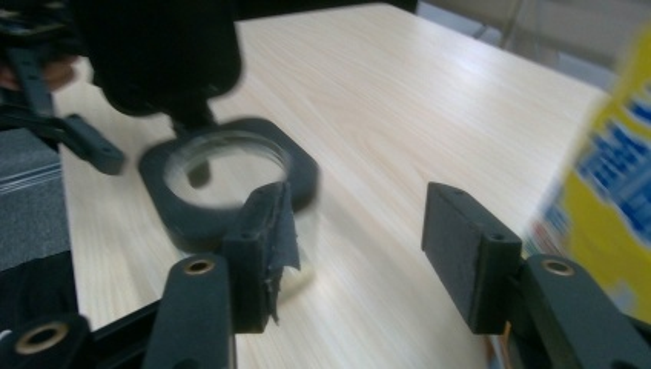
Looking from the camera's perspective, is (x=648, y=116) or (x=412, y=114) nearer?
(x=648, y=116)

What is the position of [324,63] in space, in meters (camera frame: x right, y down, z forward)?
(0.001, -0.159, 0.435)

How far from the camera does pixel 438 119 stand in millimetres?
353

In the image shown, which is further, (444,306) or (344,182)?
(344,182)

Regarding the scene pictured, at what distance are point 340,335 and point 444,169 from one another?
17.6 cm

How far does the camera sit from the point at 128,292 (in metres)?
0.20

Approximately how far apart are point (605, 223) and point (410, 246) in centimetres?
12.4

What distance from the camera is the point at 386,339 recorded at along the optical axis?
18.3cm

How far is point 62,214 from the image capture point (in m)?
1.04

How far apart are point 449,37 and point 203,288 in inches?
22.74

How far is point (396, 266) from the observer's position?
218mm

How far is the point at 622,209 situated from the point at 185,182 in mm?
179

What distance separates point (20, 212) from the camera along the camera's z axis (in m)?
1.04

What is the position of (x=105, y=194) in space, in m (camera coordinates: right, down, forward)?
(-0.169, 0.007, 0.255)

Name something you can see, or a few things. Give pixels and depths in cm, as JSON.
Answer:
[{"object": "pouch", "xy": [605, 177], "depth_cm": 11.8}, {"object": "jar", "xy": [231, 177], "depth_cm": 18.3}]

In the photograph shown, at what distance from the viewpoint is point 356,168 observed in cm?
28.9

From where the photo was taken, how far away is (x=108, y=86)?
16.6 centimetres

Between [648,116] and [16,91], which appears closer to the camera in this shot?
[648,116]
